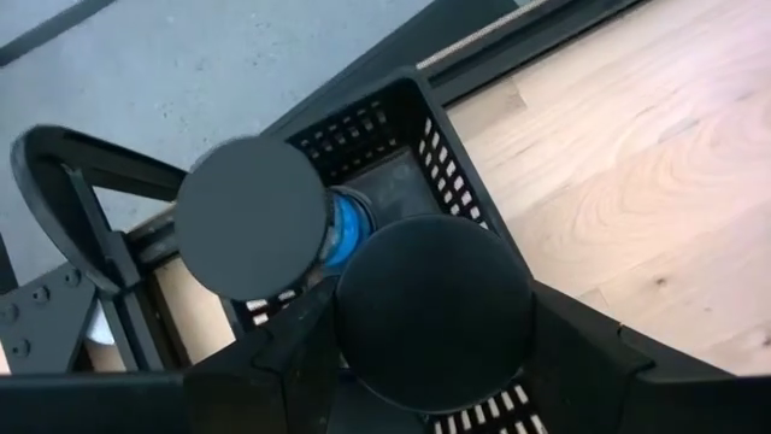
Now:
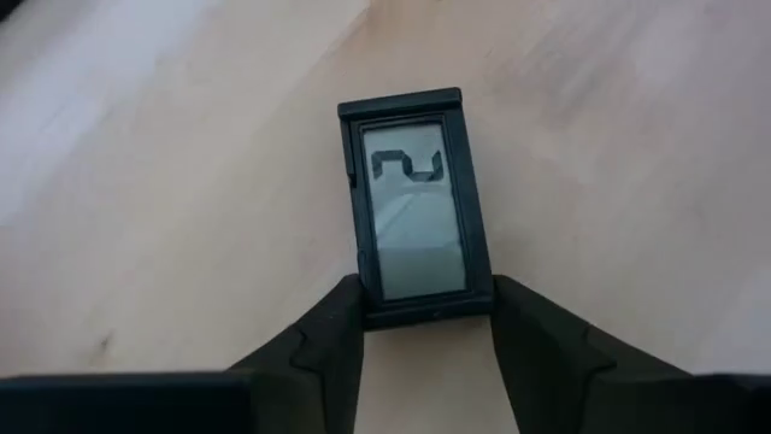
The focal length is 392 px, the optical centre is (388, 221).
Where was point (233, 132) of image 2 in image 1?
out of view
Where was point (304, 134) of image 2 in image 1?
out of view
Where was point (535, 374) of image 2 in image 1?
on the gripper
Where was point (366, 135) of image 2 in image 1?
out of view
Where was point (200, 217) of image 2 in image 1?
[753, 236]
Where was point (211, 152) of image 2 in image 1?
out of view
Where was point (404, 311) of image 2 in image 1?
out of view
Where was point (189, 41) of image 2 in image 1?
out of view
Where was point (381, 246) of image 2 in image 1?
out of view
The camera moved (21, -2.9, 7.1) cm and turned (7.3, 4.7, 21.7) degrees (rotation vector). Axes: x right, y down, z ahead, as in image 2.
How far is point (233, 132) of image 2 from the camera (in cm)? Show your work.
In image 1: out of view, so can't triangulate
Depth: about 12.8 cm
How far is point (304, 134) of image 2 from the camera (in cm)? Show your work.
In image 1: out of view, so can't triangulate
Depth: about 12.5 cm
